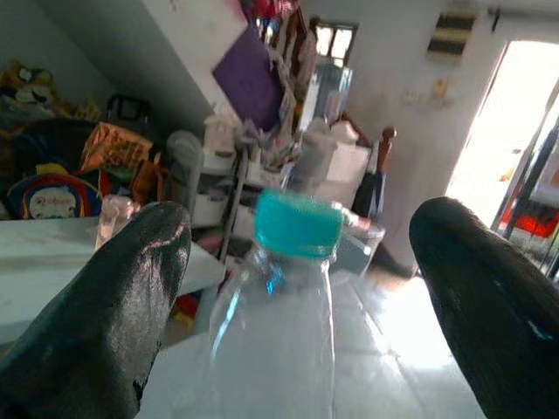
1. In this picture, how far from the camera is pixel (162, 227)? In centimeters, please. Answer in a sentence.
Along the camera's viewing axis, pixel (162, 227) is 7.7 cm out.
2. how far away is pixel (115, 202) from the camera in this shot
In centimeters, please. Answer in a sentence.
The range from the camera to pixel (115, 202) is 95.4 cm.
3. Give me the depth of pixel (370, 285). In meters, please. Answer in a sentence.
Seen from the camera, pixel (370, 285) lies at a depth of 0.676 m.
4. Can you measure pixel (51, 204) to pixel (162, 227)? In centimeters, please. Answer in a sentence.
distance from pixel (51, 204) to pixel (162, 227) is roughly 142.8 cm
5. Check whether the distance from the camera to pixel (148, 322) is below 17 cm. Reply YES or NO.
YES
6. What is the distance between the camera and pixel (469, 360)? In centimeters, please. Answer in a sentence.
Relative to the camera, pixel (469, 360) sits at a depth of 7.6 cm.
